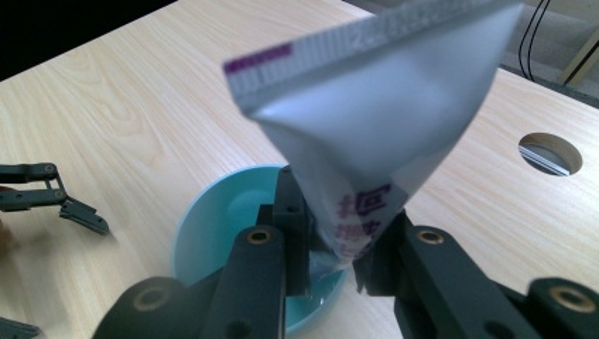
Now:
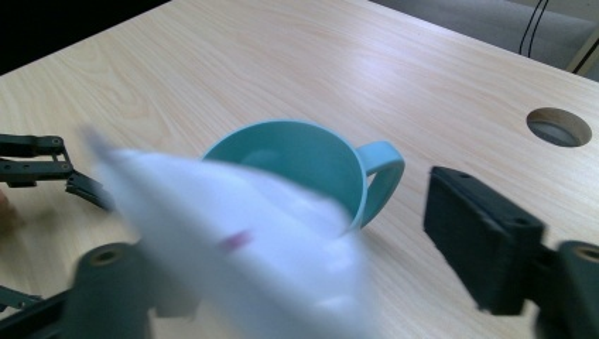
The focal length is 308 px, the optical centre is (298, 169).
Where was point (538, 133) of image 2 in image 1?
[530, 158]
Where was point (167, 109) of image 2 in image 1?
[161, 126]
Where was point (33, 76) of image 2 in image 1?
[25, 87]
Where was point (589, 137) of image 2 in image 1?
[580, 165]
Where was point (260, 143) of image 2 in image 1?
[250, 185]
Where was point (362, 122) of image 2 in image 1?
hidden
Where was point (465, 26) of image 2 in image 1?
hidden
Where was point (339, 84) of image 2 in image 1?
hidden
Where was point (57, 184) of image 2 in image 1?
[51, 209]
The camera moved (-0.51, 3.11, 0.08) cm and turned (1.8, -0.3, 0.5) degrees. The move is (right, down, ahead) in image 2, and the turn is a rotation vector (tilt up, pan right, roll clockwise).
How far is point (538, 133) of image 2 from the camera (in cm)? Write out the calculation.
In image 1: (530, 158)
Lens distortion: small
Without the rotation = (530, 158) rotated by (-1.8, 0.3, -0.5) degrees = (532, 166)
Disparity in y = 166 - 133 = 33 px
Pixels from centre = 166 - 169 = -3 px
Depth = (focal length · move down - pixels from centre · move ahead) / disparity = (308 · 3.11 - (-3) · 0.08) / 33 = (957.88 - (-0.24)) / 33 = 958.12 / 33 = 29.0 cm
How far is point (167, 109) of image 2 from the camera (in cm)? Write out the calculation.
In image 1: (161, 126)
Lens distortion: small
Without the rotation = (161, 126) rotated by (-1.8, 0.3, -0.5) degrees = (163, 137)
Disparity in y = 137 - 109 = 28 px
Pixels from centre = 137 - 169 = -32 px
Depth = (focal length · move down - pixels from centre · move ahead) / disparity = (308 · 3.11 - (-32) · 0.08) / 28 = (957.88 - (-2.56)) / 28 = 960.44 / 28 = 34.3 cm
